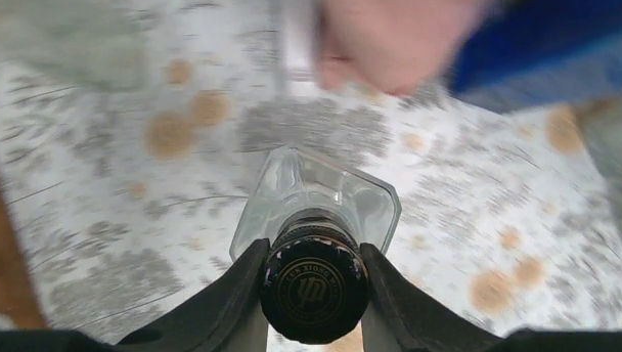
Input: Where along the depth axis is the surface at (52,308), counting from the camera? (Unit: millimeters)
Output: 371 millimeters.
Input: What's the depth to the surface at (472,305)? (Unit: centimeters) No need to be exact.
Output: 41 centimeters.
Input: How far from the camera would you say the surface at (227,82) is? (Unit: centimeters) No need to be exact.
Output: 38 centimeters.
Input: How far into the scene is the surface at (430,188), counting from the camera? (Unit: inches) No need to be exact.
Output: 16 inches.
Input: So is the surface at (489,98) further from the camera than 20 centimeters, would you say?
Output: Yes.
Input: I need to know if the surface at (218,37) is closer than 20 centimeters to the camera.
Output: No.
